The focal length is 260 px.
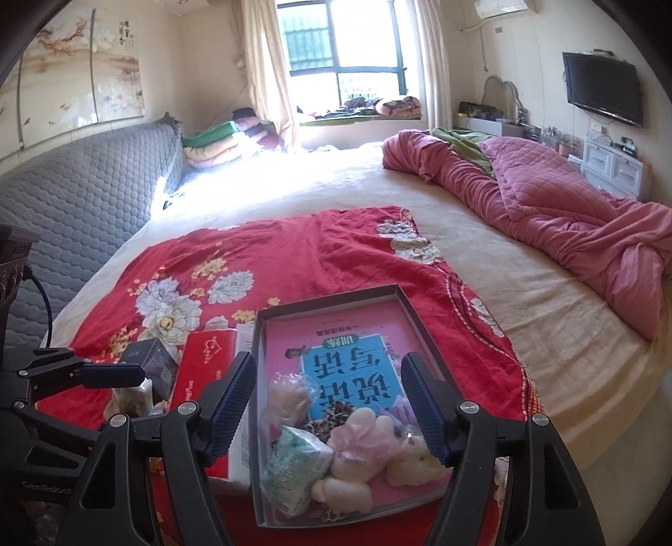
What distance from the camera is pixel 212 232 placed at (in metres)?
0.678

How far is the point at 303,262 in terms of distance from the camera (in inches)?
20.72

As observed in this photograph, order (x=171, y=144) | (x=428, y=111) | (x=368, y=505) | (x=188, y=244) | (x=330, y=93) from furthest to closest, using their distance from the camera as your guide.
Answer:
1. (x=330, y=93)
2. (x=428, y=111)
3. (x=171, y=144)
4. (x=188, y=244)
5. (x=368, y=505)

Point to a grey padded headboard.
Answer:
(84, 189)

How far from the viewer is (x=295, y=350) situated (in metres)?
0.347

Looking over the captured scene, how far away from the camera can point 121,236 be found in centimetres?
86.6

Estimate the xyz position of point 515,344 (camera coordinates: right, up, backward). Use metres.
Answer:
(0.261, -0.080, -0.294)

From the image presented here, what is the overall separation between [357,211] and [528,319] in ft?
1.666

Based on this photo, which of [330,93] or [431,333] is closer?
[431,333]

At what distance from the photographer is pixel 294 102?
2.095 metres

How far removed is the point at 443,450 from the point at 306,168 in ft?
4.550

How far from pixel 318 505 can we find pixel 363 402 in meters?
0.130

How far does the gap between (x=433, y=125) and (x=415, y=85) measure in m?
0.639

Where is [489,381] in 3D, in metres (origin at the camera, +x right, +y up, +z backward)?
(0.193, -0.114, -0.260)

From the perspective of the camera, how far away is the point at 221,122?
2112mm

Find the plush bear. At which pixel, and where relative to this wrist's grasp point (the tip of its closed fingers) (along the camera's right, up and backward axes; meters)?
(361,441), offset (0.025, -0.092, -0.059)

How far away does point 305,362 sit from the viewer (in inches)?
13.01

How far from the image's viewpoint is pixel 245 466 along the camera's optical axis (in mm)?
186

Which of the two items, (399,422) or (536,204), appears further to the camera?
(536,204)
